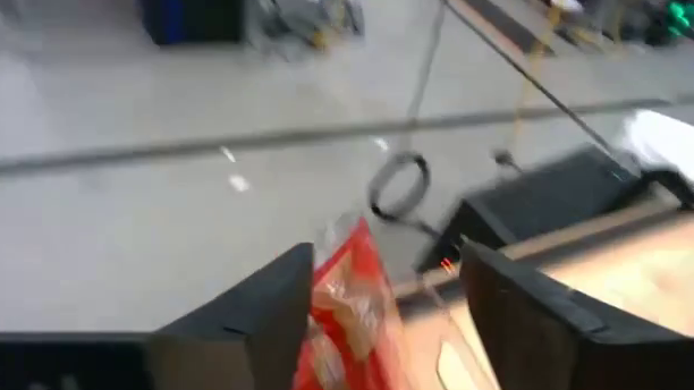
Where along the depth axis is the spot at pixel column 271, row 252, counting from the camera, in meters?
Estimated at 1.297 m.
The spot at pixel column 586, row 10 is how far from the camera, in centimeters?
About 348.1 cm from the camera.
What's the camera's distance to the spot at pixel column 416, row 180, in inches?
Looks like 65.6 in.
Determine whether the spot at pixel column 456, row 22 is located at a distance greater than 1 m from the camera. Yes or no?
yes
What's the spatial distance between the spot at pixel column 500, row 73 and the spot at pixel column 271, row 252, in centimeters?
They're about 218.7 cm apart.
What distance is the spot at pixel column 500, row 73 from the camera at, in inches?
It's roughly 103.0 in from the lens.
